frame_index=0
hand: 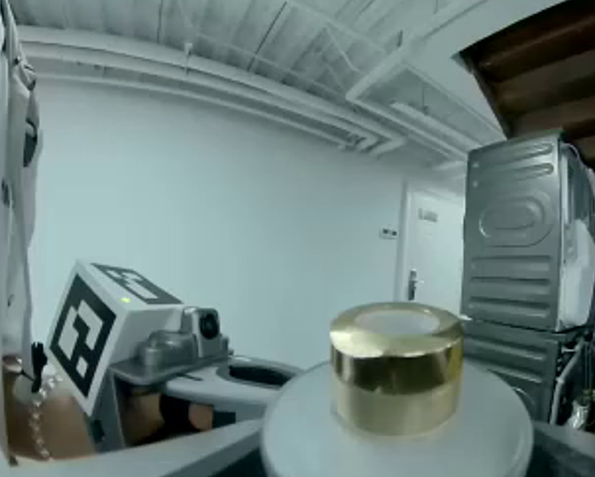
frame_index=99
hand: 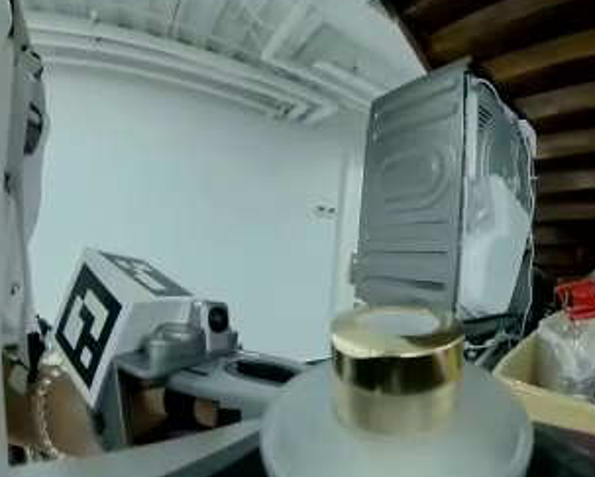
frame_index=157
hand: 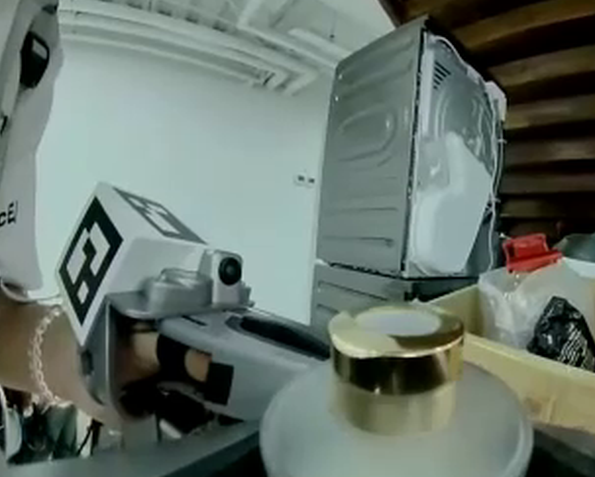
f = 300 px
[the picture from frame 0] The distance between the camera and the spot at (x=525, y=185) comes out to three feet.
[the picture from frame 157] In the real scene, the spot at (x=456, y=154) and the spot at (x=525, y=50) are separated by three feet, point to point.
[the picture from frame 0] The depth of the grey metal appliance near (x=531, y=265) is three feet.
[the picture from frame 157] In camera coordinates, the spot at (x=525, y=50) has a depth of four feet.
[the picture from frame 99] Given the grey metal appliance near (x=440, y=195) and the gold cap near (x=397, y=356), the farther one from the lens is the grey metal appliance.
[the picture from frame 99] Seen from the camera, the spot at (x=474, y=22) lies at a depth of four feet.
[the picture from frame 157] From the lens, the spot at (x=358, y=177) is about three feet away.
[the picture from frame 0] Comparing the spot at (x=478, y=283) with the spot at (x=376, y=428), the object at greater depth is the spot at (x=478, y=283).
